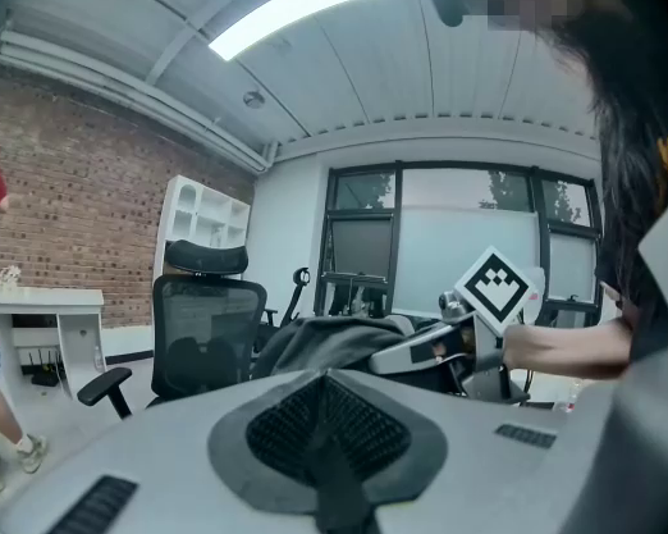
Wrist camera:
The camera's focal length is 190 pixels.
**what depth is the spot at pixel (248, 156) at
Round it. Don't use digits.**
Seven feet

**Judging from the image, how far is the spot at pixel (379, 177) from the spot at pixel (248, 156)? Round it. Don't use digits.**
Five feet

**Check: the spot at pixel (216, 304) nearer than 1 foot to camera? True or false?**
False

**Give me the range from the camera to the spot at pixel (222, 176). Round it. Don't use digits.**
Seven feet

